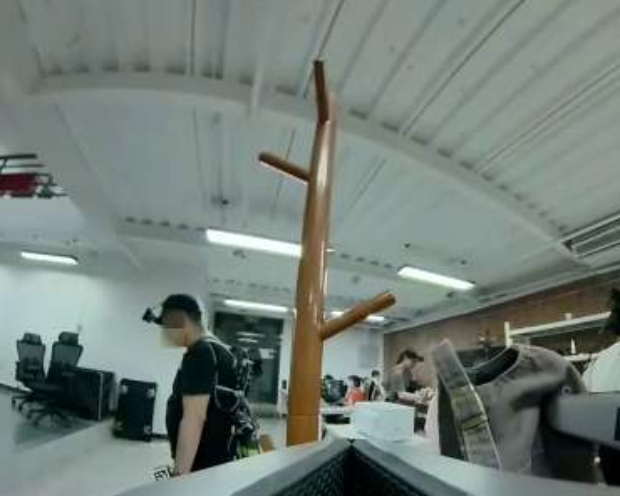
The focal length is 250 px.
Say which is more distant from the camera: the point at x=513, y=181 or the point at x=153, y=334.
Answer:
the point at x=153, y=334
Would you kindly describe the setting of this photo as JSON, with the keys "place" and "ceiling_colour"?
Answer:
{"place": "large indoor workspace", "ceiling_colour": "white"}
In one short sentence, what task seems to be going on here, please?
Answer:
The exact task isn't clear, but a person wearing head-mounted gear and a backpack-like rig is standing in the room.
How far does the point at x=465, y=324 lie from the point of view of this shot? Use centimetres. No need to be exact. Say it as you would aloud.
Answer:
three hundred eighty-six centimetres
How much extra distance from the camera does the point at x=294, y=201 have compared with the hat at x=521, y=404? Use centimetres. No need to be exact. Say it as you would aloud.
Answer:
two hundred fifty-two centimetres
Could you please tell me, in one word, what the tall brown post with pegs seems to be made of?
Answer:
Wood
